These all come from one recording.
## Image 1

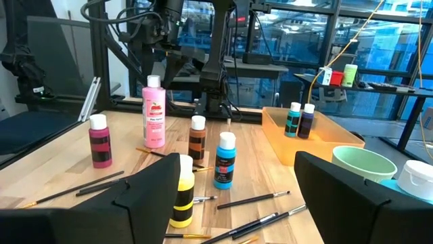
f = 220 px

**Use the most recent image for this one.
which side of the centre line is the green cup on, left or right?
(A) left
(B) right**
B

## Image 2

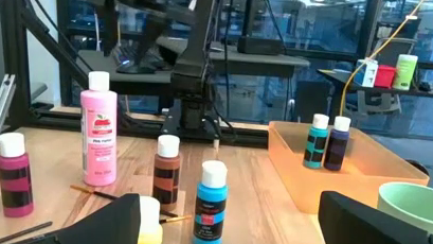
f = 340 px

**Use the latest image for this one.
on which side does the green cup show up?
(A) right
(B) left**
A

